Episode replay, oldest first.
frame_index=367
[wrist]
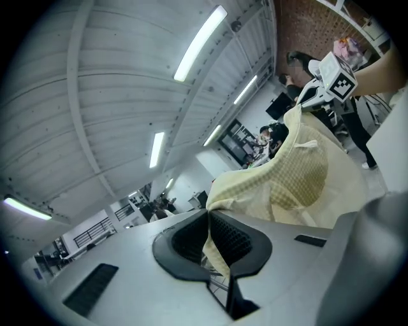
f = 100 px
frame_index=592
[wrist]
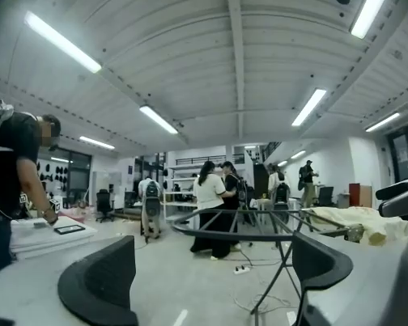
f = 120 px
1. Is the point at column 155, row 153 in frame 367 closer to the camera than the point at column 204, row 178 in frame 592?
no
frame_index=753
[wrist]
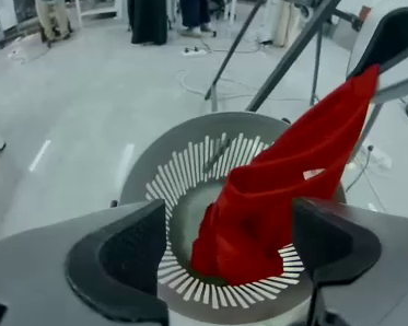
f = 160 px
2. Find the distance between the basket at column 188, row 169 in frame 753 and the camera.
0.42 m
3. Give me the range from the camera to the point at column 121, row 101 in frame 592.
2.32 m
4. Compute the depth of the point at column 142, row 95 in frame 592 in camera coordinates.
2.33 m
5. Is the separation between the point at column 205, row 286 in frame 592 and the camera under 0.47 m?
no
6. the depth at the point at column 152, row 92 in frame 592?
2.28 m
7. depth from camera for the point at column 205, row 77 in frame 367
1.58 m
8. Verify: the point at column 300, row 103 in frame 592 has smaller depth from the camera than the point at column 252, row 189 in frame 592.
yes
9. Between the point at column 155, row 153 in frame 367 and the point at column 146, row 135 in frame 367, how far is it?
0.51 m
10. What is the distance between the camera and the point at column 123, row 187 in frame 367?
2.85 m
